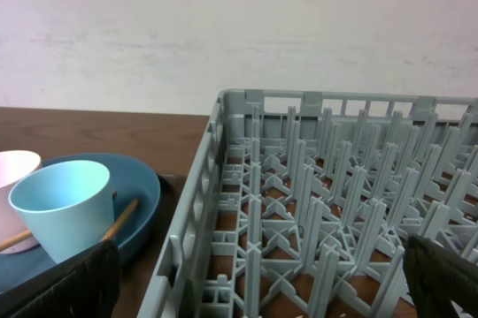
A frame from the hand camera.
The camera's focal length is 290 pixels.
Question: Pushing it toward the image centre, which direction does the pink cup located at 3,167 go: left or right?
Answer: right

Question: Is the horizontal gap from the pink cup located at 3,167 to the right edge bigger than half the image width?
Answer: yes

